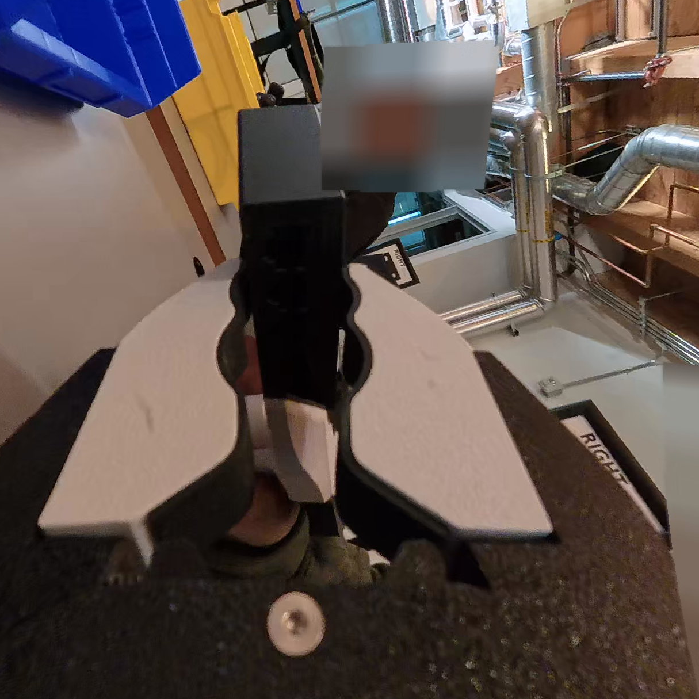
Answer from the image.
**Question:** What's the z-distance of the black switch located at column 293, row 291 from the camera in inches?
**Answer:** Roughly 4.7 inches.

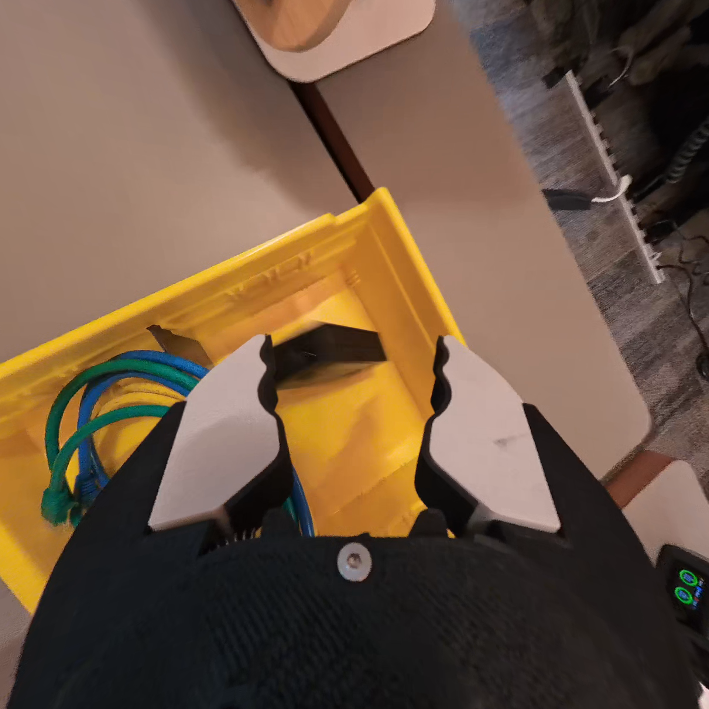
**Question:** What's the z-distance of the surface at column 45, row 560 from the camera in inches?
**Answer:** Roughly 7.1 inches.

